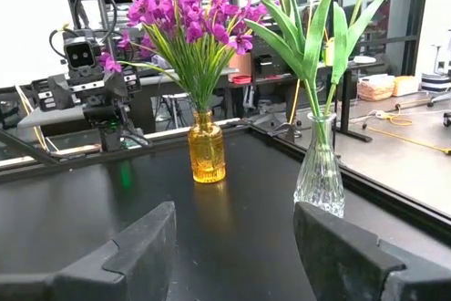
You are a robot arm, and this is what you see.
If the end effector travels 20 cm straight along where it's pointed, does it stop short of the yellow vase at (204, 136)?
yes

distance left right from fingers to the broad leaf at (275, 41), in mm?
right by 59 mm

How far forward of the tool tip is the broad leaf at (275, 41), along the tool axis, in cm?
27.0 cm

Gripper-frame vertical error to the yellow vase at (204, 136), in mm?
down by 88 mm

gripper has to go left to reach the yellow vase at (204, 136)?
yes

